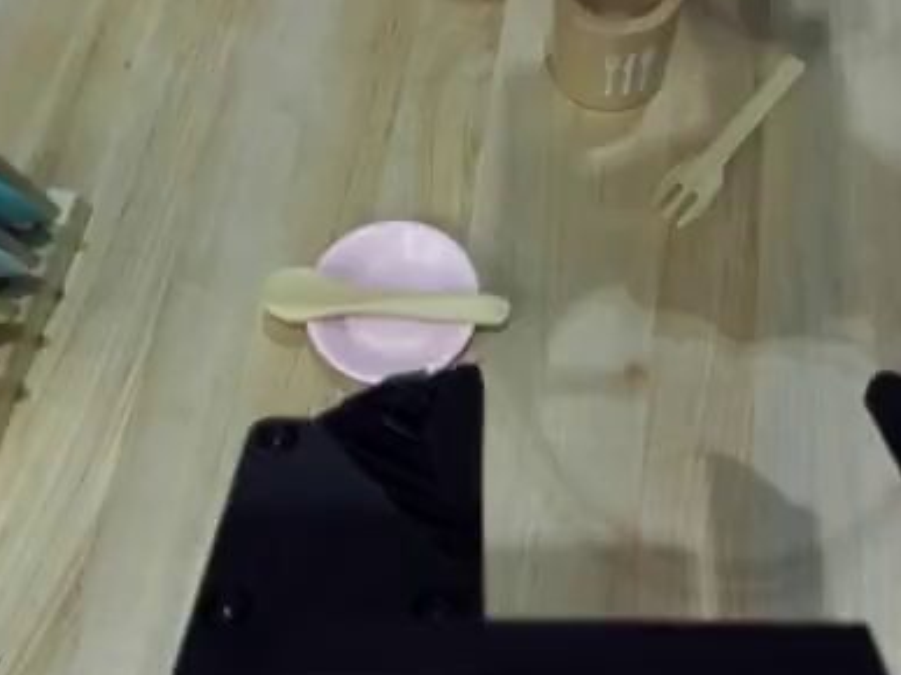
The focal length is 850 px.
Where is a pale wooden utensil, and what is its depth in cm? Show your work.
Position in the image: (387, 306)
Endpoints: (261, 296), (506, 299)
Span in the image = sqrt((506 - 261)^2 + (299 - 296)^2) = 245 px
True span: about 10.9 cm
Distance = focal length * true span / span in the image = 850 * 10.9 / 245 = 37.8 cm
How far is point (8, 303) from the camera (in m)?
0.36
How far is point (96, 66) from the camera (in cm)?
45.0
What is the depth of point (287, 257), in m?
0.41
